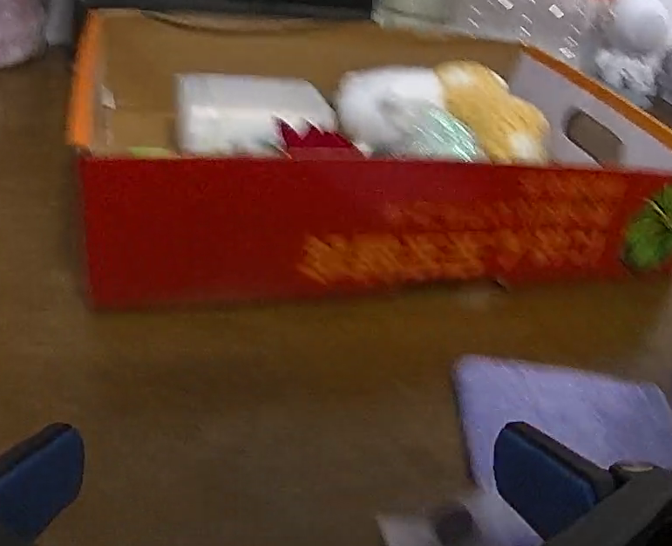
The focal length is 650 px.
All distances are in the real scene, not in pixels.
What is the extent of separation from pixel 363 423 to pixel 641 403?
0.123 metres

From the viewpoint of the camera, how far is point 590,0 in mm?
635

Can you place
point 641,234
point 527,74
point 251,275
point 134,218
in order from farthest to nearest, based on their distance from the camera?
point 527,74 > point 641,234 > point 251,275 > point 134,218

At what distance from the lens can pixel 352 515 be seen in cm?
19.6

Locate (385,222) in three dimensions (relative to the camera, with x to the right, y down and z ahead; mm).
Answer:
(20, -20, 264)

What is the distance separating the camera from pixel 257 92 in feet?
1.220

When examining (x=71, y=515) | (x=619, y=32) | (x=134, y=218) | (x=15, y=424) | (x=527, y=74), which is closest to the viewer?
(x=71, y=515)

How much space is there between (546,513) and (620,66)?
0.715m

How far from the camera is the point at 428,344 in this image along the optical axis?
10.74 inches

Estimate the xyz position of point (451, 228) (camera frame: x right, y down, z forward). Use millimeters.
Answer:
(50, -19, 276)

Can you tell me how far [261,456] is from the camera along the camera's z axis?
210 mm

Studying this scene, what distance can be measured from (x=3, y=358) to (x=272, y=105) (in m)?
0.209

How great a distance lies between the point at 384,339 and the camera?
0.889 ft

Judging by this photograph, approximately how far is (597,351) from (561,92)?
0.241 m

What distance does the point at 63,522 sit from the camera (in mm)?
174

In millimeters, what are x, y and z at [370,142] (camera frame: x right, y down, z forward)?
(23, -83, 411)

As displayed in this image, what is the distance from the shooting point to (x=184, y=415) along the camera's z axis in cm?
21.9

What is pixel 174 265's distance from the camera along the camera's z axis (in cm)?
24.8

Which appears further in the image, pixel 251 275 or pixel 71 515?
pixel 251 275

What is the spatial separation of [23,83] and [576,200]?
0.415m

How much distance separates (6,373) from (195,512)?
93 mm

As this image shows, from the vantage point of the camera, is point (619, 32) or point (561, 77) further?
point (619, 32)

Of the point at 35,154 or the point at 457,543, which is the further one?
the point at 35,154
